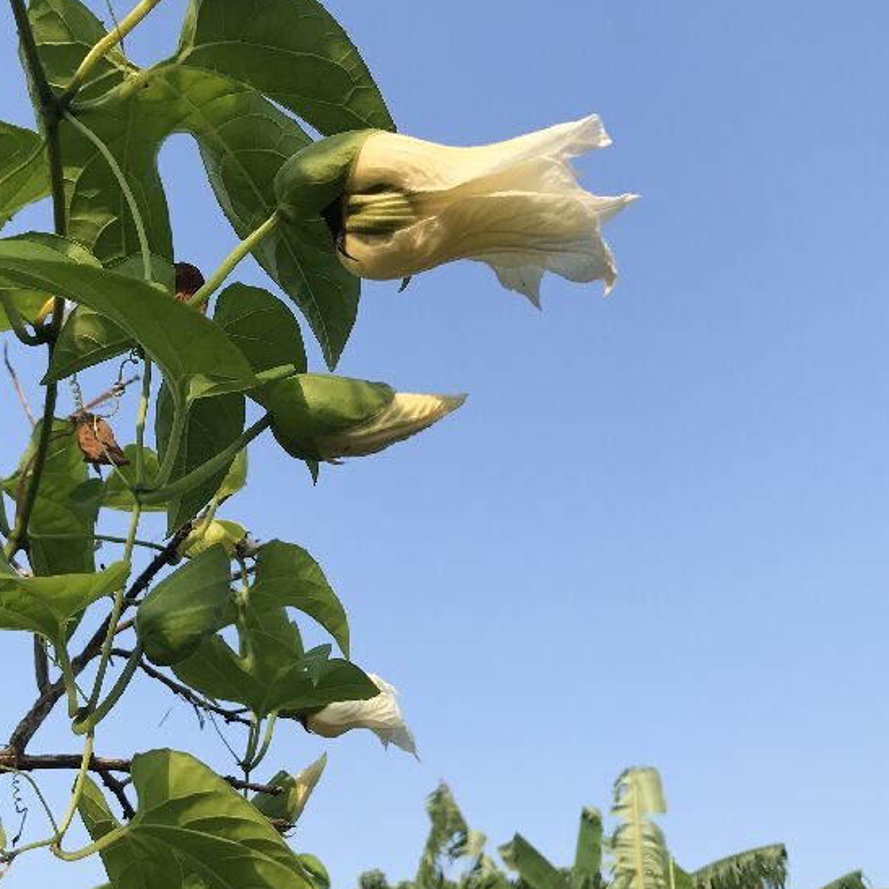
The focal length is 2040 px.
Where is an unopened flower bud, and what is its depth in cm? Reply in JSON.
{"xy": [348, 415], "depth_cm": 47.6}
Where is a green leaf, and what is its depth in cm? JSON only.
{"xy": [228, 164], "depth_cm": 50.4}
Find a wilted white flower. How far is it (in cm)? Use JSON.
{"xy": [459, 203], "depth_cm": 45.9}
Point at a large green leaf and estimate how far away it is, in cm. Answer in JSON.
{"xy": [109, 298], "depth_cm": 42.0}
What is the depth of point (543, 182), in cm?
45.8
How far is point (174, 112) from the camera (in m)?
0.498
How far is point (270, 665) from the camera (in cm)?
60.0
